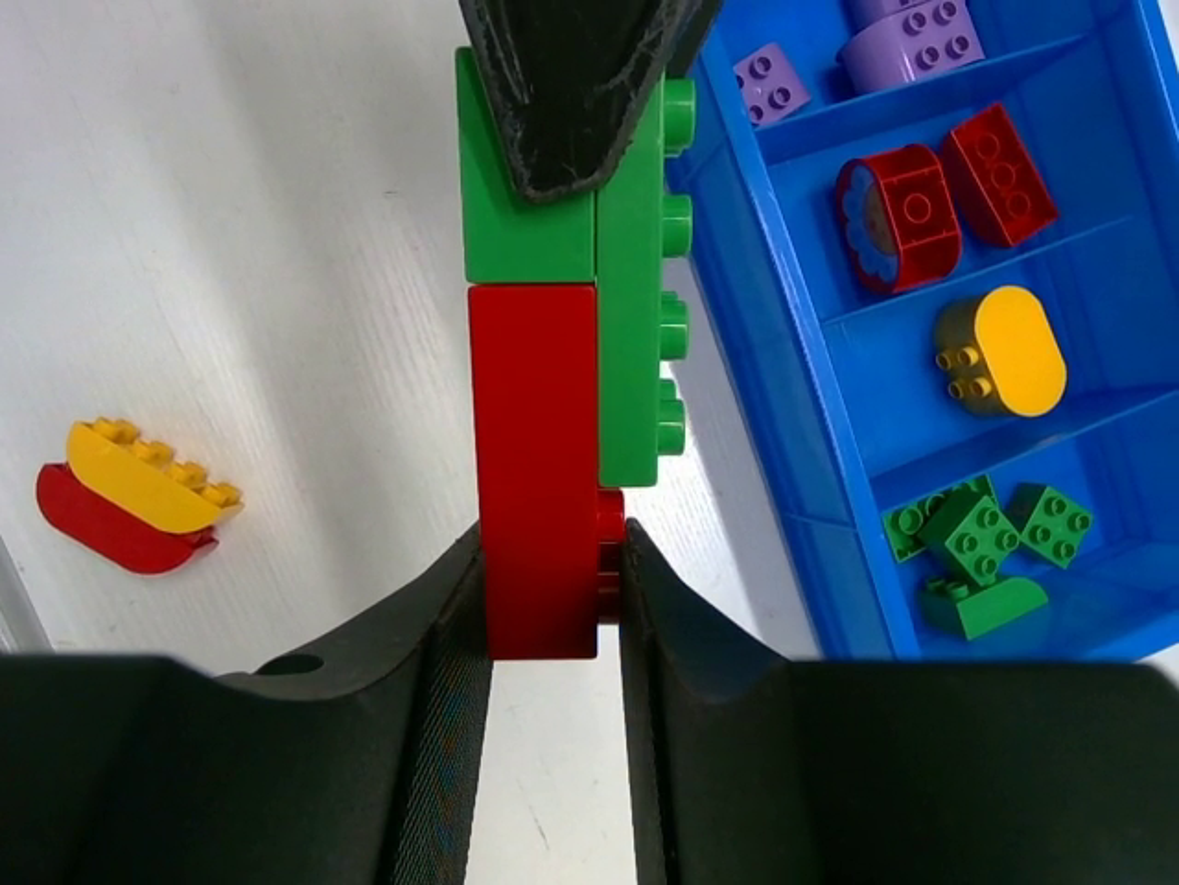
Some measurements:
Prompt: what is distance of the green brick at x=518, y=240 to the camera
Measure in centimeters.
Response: 10.2 centimeters

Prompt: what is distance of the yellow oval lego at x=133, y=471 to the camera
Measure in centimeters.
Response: 27.5 centimeters

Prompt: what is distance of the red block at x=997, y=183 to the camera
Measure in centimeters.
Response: 35.2 centimeters

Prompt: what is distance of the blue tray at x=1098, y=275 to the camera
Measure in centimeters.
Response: 34.3 centimeters

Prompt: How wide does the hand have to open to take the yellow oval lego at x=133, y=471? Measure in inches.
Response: 1.2 inches

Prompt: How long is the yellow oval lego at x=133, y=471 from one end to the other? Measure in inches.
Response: 2.5 inches

